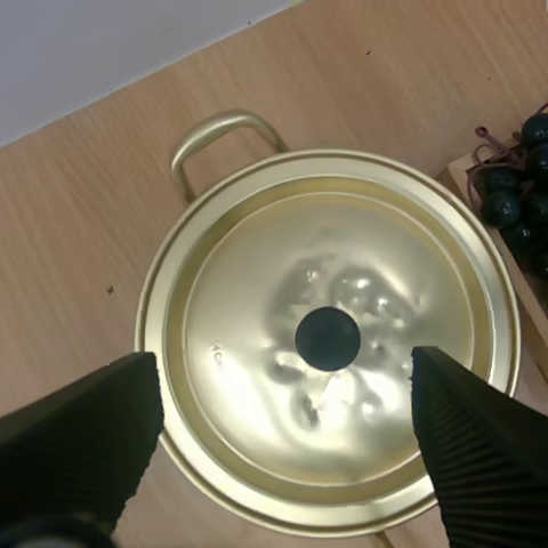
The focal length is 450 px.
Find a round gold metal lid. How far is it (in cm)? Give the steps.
Position in the image: (304, 448)
Edges: (211, 497), (432, 182)
Size in the image = sqrt((432 - 211)^2 + (497 - 182)^2) = 385 px
Physical size: about 17.2 cm
Distance = focal length * physical size / size in the image = 450 * 17.2 / 385 = 20.1 cm
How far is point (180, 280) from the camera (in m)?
0.202
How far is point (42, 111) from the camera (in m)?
0.276
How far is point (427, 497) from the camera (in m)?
0.192
